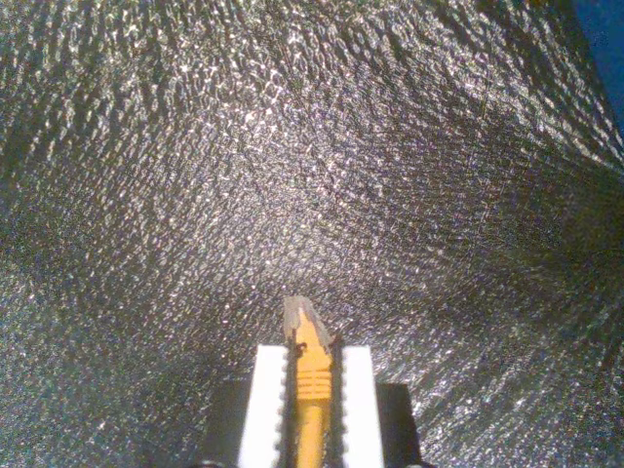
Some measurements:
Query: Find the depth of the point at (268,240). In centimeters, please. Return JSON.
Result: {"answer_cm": 38.6}
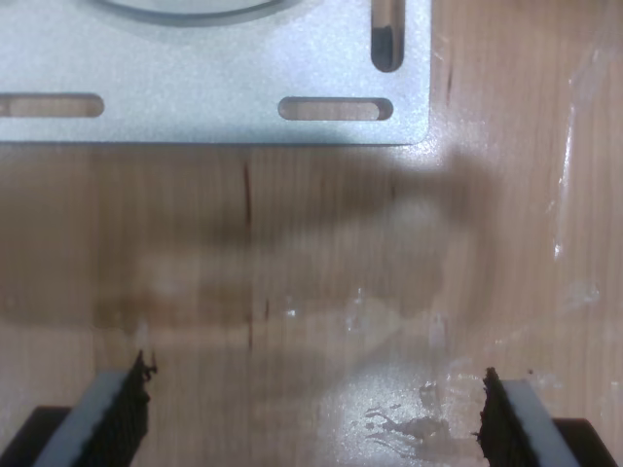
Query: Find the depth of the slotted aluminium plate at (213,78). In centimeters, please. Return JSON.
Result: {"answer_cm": 15.9}
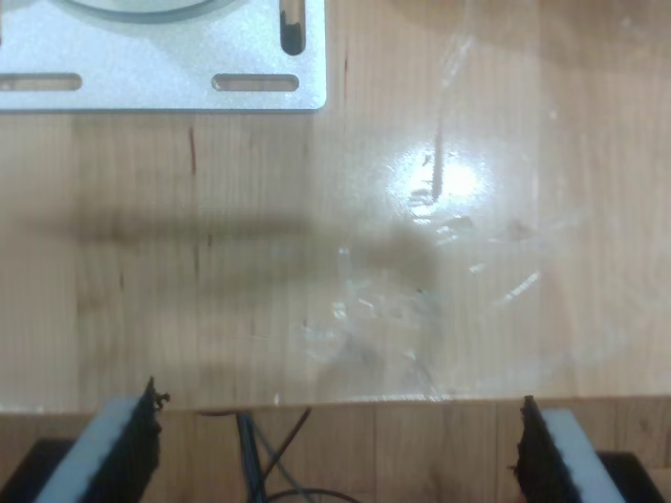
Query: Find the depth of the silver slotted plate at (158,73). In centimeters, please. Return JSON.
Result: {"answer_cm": 23.2}
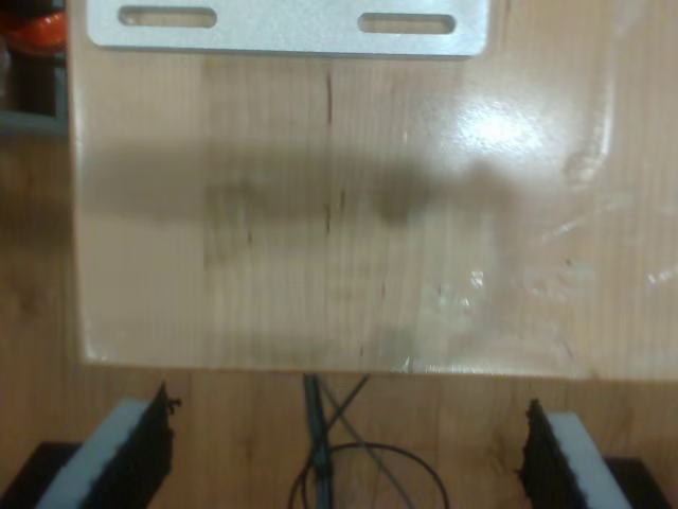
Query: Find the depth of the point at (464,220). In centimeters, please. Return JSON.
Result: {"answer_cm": 22.6}
